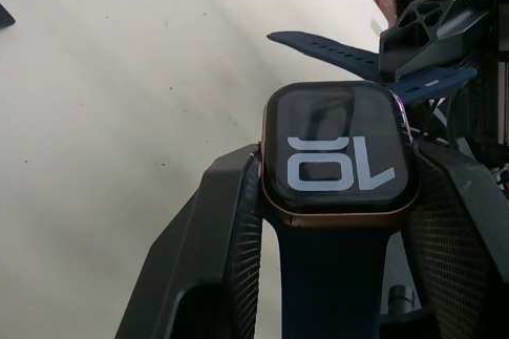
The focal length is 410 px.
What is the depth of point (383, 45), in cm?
14.2
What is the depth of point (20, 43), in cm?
15.0
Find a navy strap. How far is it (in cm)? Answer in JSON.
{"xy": [331, 268], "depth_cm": 9.1}
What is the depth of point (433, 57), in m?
0.132
